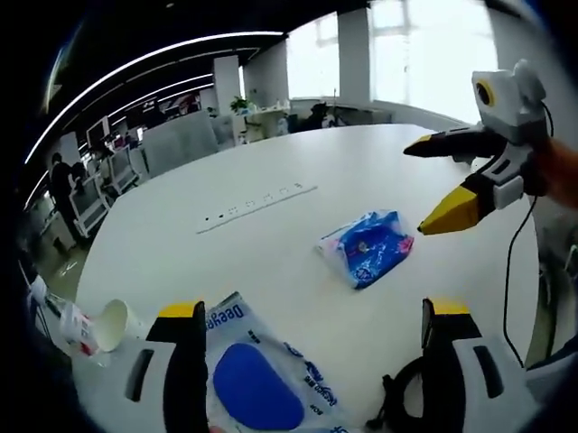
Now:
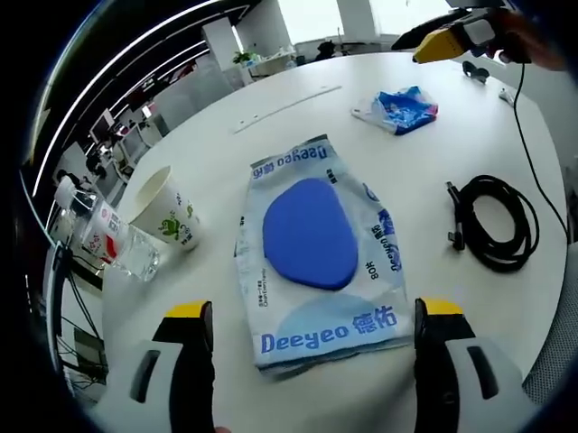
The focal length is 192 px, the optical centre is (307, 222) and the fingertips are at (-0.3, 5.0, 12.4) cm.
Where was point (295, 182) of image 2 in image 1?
[226, 349]
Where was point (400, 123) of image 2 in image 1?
[363, 273]
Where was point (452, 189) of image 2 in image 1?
[385, 384]
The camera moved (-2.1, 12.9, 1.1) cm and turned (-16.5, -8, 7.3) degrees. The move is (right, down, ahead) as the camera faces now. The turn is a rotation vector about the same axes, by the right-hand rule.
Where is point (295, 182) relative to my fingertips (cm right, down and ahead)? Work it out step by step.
Match in image 1: (226, 349)
Lens distortion: too large to triangulate
Estimated depth ≈ 19.6 cm
Right of the camera = (x − centre x) × depth ÷ focal length = (295 − 307) × 19.6 ÷ 192 = -1.2 cm
Down from the camera = (y − centre y) × depth ÷ focal length = (182 − 222) × 19.6 ÷ 192 = -4.1 cm
Offset = (right, down, depth) − fingertips = (-1.2, -4.1, 19.6) − (-0.3, 5.0, 12.4) = (-0.9, -9.1, 7.2) cm
Between the fingers? no
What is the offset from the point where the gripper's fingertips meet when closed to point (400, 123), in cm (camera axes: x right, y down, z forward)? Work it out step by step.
Match in image 1: (363, 273)
Lens distortion: too large to triangulate
Estimated depth ≈ 22.6 cm
Right of the camera ≈ 13.4 cm
Down from the camera ≈ -14.4 cm
Offset = (right, down, depth) − fingertips = (13.4, -14.4, 22.6) − (-0.3, 5.0, 12.4) = (13.7, -19.4, 10.2) cm
Between the fingers? no
